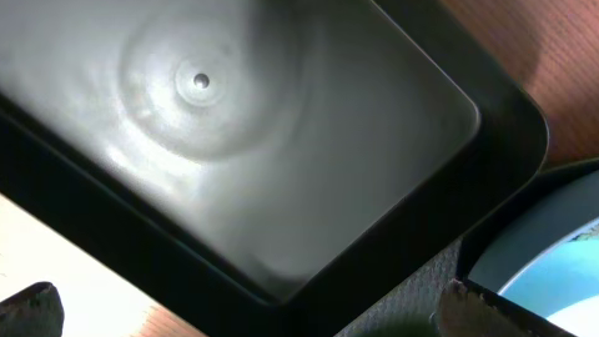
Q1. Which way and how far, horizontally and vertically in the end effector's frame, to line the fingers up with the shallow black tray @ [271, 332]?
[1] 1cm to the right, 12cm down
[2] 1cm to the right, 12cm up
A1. 1

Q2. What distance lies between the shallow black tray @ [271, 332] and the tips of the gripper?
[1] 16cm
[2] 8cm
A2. 1

